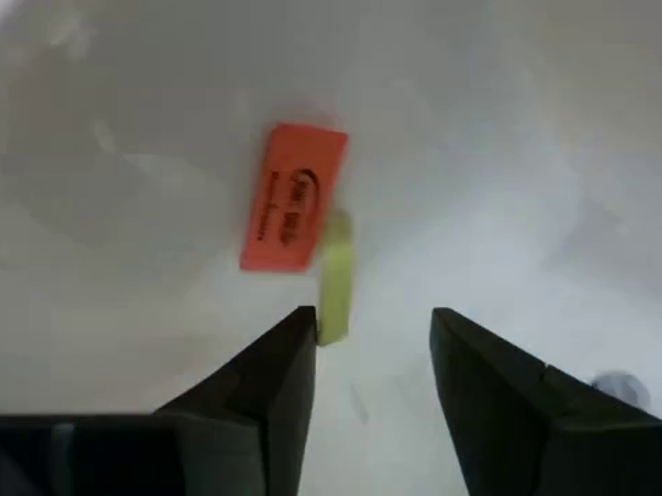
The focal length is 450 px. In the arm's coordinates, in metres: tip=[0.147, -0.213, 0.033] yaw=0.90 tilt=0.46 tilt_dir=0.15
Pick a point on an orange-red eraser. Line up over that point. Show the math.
Orange-red eraser: at (294, 197)
Going straight down, the gripper lands at: (329, 238)
Error right in the picture: about -0.011 m
Error up in the picture: about 0.017 m
Picture right, in the arm's axes = (cos(yaw), sin(yaw)) = (cos(0.90), sin(0.90)) = (0.622, 0.783)
Picture up, in the arm's axes = (-sin(yaw), cos(yaw)) = (-0.783, 0.622)
Move = error right * picture right + error up * picture up = -0.011 * (0.622, 0.783) + 0.017 * (-0.783, 0.622) = (-0.020, 0.002) m
Target = tip + move = (0.147, -0.213) + (-0.020, 0.002) = (0.127, -0.211) m
Length of the move = sqrt((-0.020)^2 + 0.002^2) = 0.02010 m
Lined up before the move (within 0.02 m)? 0.02010 >= 0.02, so no
